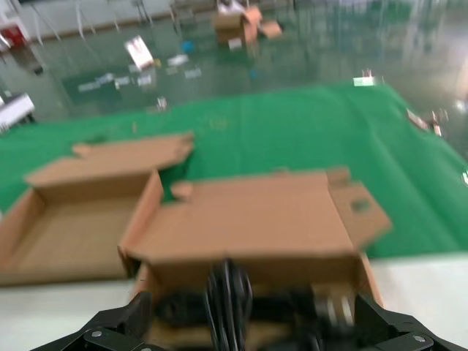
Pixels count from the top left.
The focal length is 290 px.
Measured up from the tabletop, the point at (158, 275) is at three centimetres.
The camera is thirty-one centimetres above the tabletop.
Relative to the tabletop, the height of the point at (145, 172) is six centimetres.
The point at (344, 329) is four centimetres above the tabletop.
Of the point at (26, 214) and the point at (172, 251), the point at (26, 214) is lower.
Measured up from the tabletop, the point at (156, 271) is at four centimetres.
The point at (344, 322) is four centimetres above the tabletop.
